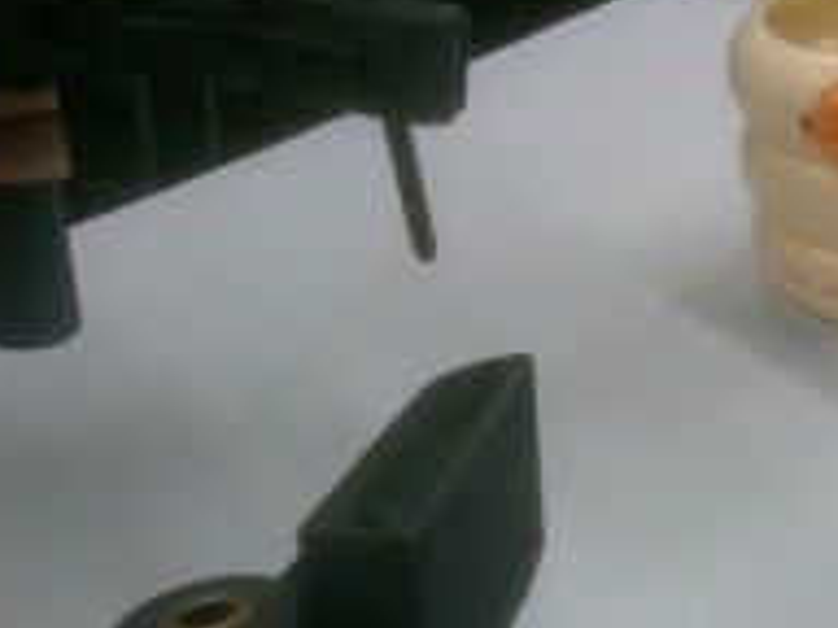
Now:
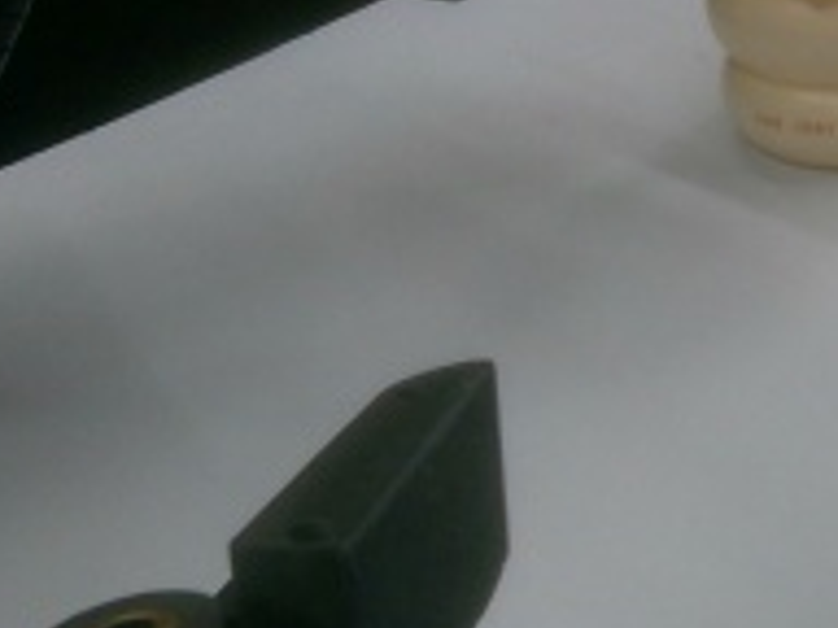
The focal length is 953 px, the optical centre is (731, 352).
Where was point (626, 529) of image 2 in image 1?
out of view
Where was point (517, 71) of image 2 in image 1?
[545, 184]
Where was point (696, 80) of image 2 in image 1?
[724, 210]
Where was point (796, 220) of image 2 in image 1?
[819, 382]
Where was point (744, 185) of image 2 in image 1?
[768, 336]
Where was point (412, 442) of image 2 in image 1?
on the gripper
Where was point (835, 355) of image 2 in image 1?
out of view
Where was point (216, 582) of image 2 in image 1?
out of view
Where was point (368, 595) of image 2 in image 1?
on the gripper
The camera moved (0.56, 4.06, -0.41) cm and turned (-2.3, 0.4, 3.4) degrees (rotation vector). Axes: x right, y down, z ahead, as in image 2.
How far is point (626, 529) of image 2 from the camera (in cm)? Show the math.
Match in image 1: out of view, so can't triangulate
Estimated depth ~ 23.7 cm
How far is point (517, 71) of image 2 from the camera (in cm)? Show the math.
Match in image 1: (545, 184)
Lens distortion: small
Corrected for the turn = (545, 184) rotated by (2.3, -0.4, -3.4) degrees = (526, 156)
Disparity in y = 156 - 71 = 85 px
Pixels from centre = 156 - 352 = -196 px
Depth = (focal length * move down - pixels from centre * move ahead) / disparity = (953 * 4.06 - (-196) * (-0.41)) / 85 = (3869.18 - 80.36) / 85 = 3788.82 / 85 = 44.6 cm
